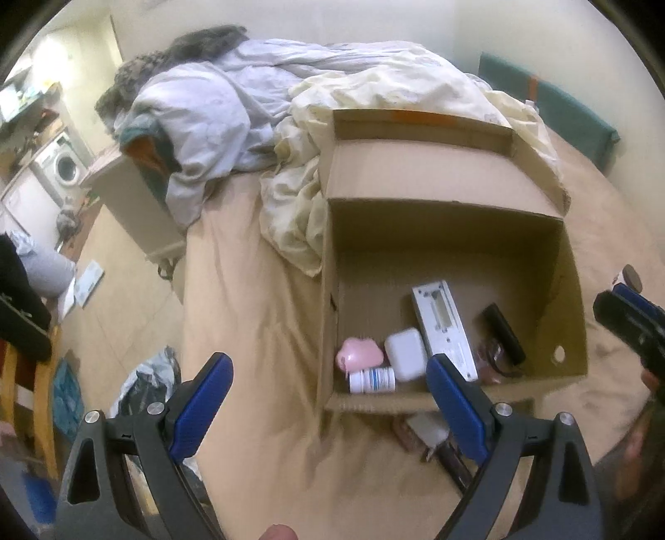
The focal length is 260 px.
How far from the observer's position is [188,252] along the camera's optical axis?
400 mm

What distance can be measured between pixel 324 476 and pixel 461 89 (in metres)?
0.600

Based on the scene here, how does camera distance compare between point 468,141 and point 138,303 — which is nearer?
point 468,141

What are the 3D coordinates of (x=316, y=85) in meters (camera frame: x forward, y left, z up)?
(0.398, 0.027, 0.391)

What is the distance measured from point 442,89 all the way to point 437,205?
279 millimetres

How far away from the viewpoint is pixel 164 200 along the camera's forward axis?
0.408 m

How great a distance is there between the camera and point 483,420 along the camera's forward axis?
60mm

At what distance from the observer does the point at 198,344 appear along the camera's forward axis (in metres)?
0.304

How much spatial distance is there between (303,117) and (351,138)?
0.103 m

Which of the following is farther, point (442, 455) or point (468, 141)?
point (468, 141)

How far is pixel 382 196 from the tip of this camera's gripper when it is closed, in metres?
0.158

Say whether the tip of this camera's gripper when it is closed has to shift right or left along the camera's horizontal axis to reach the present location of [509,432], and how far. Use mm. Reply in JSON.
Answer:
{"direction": "right", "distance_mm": 54}

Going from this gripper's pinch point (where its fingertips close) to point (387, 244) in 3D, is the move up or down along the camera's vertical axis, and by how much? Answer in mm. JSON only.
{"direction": "up", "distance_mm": 81}

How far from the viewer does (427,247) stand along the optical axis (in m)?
0.309

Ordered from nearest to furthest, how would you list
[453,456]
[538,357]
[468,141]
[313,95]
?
[453,456] → [538,357] → [468,141] → [313,95]

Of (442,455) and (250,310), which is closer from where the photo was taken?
(442,455)

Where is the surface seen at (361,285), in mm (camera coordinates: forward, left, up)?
(311, -38, -5)

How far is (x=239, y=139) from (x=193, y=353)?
386mm

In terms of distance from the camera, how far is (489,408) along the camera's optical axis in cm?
6.6

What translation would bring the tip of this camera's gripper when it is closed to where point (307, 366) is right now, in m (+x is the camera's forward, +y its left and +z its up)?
(0.147, 0.025, -0.061)

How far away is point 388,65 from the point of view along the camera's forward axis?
0.350 metres

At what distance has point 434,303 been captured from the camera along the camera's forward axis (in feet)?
0.899

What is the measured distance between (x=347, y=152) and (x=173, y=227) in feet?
2.365

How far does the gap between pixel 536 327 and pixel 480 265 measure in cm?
12.1

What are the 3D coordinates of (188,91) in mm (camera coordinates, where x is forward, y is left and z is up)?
(311, 255, 344)

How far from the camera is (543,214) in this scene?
205 millimetres

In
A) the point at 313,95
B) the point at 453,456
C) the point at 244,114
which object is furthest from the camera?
the point at 244,114
